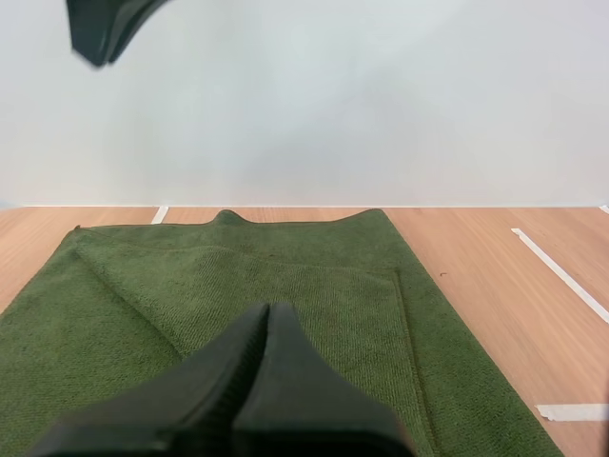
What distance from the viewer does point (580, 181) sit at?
503 mm

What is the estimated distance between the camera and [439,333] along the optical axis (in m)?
0.304

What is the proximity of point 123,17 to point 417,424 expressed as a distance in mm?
309

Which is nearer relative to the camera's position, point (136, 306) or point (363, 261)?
point (136, 306)

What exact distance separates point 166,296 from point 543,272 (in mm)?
378

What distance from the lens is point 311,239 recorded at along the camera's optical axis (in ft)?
1.385

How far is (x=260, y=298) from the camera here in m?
0.334

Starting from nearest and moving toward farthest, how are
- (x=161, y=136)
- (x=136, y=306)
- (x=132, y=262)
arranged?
(x=136, y=306) < (x=132, y=262) < (x=161, y=136)

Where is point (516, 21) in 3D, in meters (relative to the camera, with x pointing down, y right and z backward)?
(-0.222, 0.222, -0.397)

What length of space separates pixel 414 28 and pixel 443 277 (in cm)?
26.7

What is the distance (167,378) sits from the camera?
6.9 cm

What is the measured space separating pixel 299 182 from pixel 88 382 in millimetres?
313

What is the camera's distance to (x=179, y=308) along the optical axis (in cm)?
31.8

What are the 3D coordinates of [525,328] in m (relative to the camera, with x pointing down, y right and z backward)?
(0.089, 0.184, -0.315)

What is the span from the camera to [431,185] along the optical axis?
493 millimetres

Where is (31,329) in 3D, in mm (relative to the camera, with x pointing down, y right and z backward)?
(83, -223, -293)

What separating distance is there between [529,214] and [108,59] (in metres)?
0.511

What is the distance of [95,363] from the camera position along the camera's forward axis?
0.267 metres

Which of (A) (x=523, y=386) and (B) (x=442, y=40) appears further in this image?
(B) (x=442, y=40)

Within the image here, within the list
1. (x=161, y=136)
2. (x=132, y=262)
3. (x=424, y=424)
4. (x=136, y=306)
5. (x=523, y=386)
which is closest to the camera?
(x=424, y=424)

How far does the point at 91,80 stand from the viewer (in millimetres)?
401

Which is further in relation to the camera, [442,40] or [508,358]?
[442,40]

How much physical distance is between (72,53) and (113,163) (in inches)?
4.87
